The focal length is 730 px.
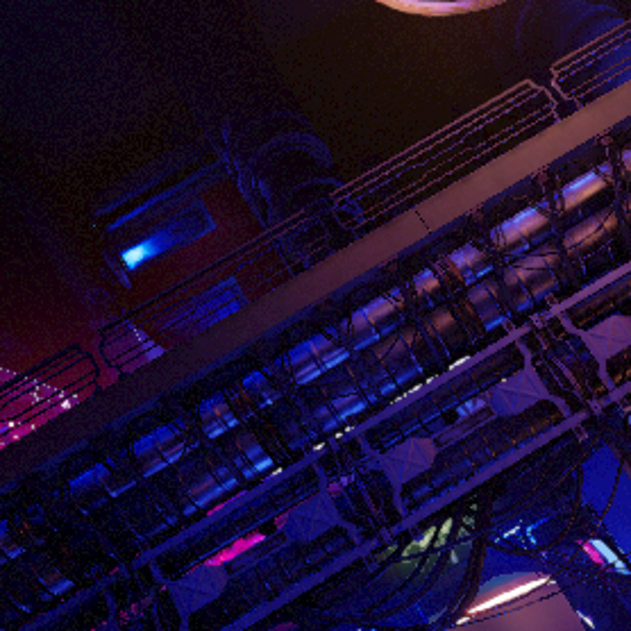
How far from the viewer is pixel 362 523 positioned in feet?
49.2

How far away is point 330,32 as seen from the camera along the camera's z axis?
265ft

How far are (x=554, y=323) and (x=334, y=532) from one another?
6532 millimetres

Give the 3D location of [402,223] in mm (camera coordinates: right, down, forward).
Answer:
(1820, -1763, 14355)

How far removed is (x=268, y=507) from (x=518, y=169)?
8.71 meters

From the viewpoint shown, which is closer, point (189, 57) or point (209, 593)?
point (209, 593)

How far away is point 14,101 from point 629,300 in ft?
224

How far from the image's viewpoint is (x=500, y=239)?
1492 cm

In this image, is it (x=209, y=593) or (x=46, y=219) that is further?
(x=46, y=219)

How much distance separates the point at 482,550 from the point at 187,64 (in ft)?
191

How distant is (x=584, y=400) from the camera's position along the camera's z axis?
48.1ft

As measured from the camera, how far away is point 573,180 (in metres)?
15.6

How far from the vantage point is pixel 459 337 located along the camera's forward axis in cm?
1573

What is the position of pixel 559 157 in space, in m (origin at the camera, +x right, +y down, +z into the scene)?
(4.91, -3.09, 14.08)

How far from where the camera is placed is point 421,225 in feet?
46.8

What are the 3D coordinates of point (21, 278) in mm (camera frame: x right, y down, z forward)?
(-24402, -2842, 66660)

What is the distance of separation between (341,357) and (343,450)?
2021mm

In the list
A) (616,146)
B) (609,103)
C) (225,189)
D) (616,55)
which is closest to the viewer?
(609,103)

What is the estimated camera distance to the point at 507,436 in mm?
14915

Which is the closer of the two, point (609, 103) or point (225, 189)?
point (609, 103)

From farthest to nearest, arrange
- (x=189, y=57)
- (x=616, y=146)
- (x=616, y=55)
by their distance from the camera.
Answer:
1. (x=189, y=57)
2. (x=616, y=55)
3. (x=616, y=146)

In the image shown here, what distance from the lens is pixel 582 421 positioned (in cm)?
1417

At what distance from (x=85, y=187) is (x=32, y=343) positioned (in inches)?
841
